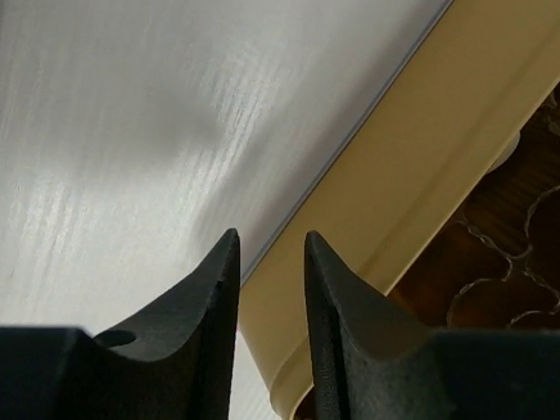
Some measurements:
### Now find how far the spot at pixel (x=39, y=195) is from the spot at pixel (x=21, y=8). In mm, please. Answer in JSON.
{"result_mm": 55}

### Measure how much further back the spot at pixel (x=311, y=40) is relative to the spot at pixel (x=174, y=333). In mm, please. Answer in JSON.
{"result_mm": 86}

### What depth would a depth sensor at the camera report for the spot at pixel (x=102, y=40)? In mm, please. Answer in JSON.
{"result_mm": 140}

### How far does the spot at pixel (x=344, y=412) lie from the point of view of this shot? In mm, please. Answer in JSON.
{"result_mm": 64}

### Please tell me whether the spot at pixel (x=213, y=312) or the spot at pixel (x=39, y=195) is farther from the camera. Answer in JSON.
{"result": "spot at pixel (x=39, y=195)"}

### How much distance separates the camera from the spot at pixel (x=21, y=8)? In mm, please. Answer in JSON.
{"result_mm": 128}

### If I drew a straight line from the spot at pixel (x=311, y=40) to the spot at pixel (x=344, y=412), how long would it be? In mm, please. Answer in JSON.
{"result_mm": 129}

